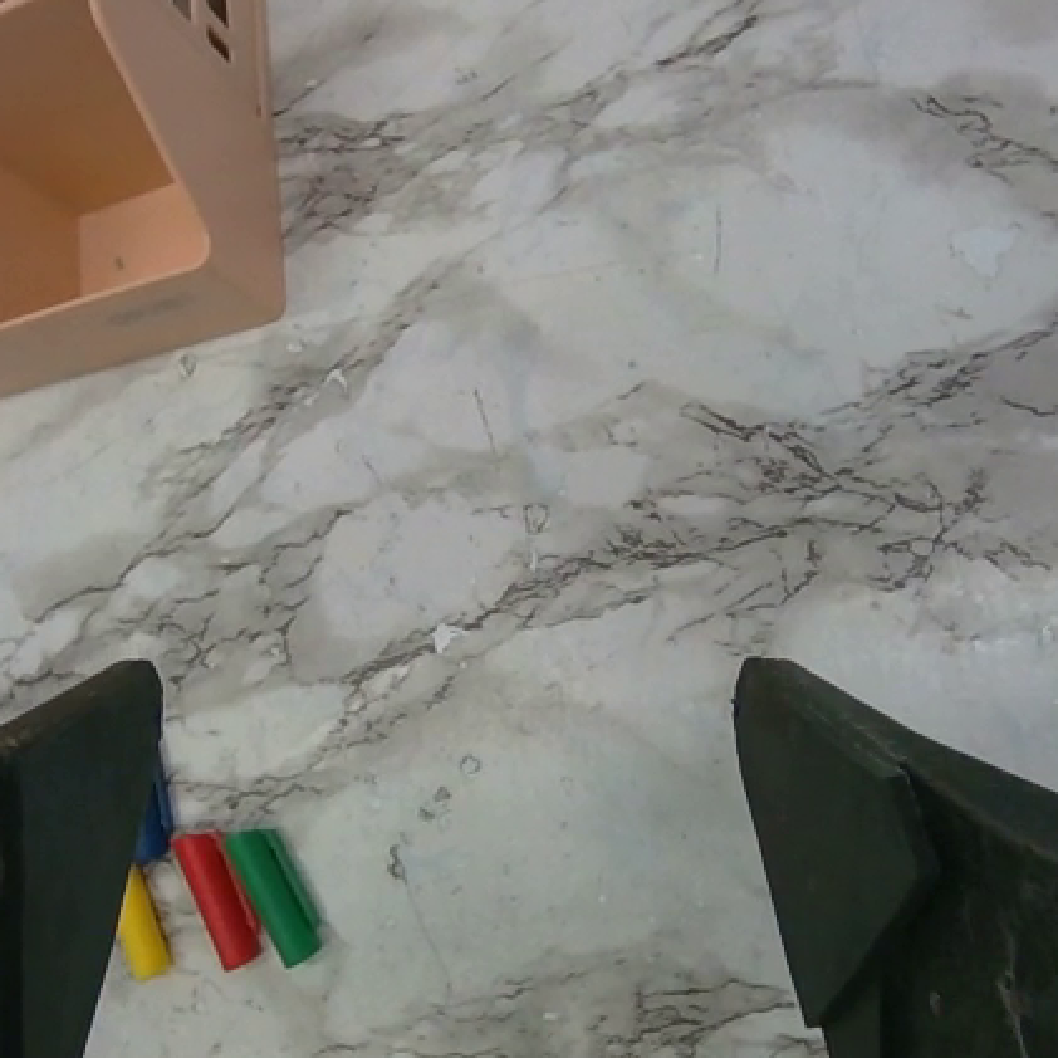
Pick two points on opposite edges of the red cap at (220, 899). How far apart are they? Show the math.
Real span ~ 3.9 cm
Endpoints: (194, 835), (246, 960)
Apparent span = sqrt((246 - 194)**2 + (960 - 835)**2) = 135 px
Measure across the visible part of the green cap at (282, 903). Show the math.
Real span ~ 3.9 cm
Endpoints: (247, 833), (309, 957)
Apparent span = sqrt((309 - 247)**2 + (957 - 833)**2) = 139 px
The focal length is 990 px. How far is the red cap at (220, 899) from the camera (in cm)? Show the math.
Distance = focal length * real span / apparent span = 990 * 3.9 / 135 = 28.6 cm
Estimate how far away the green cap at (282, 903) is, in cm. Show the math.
Distance = focal length * real span / apparent span = 990 * 3.9 / 139 = 27.8 cm
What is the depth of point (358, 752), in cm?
29.0
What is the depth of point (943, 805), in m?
0.088
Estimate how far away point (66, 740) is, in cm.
11.5
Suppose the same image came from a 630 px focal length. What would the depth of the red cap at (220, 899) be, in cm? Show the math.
Distance = focal length * real span / apparent span = 630 * 3.9 / 135 = 18.2 cm
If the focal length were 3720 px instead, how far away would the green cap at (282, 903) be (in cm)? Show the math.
Distance = focal length * real span / apparent span = 3720 * 3.9 / 139 = 104.4 cm
